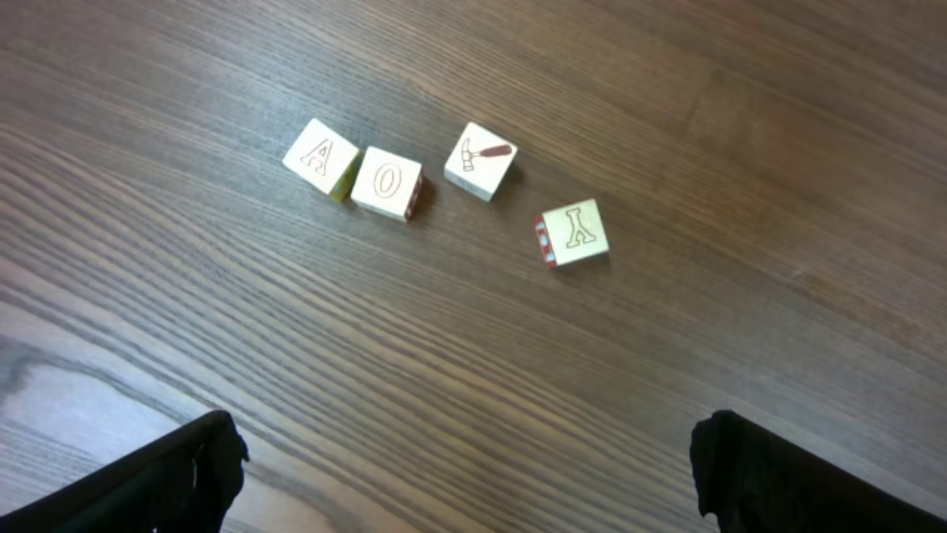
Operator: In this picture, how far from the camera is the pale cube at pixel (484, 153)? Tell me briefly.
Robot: About 258mm.
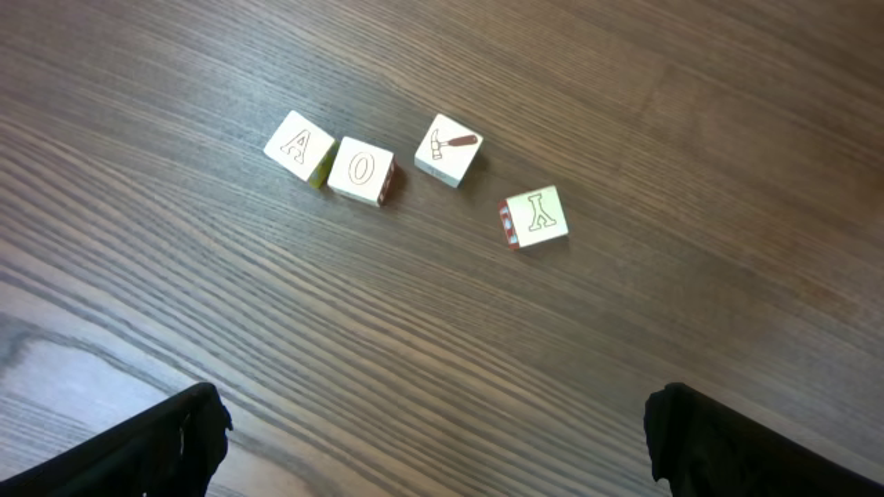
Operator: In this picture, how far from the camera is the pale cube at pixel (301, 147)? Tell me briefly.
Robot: About 254mm.
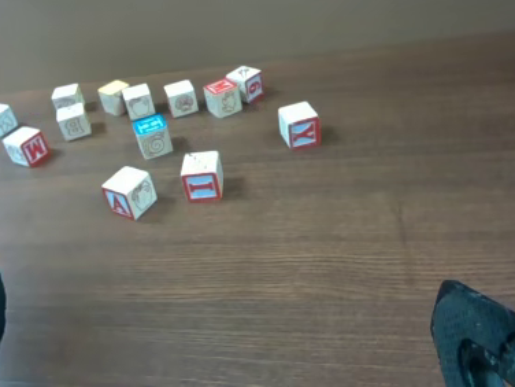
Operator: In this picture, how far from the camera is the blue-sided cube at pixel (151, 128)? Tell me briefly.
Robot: About 432mm.
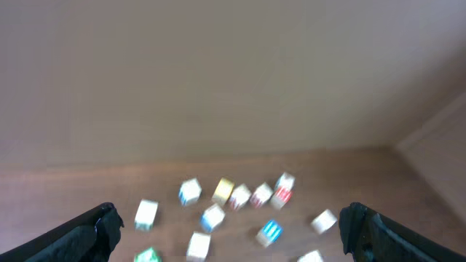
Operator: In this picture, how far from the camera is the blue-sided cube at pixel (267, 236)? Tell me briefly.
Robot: About 438mm.
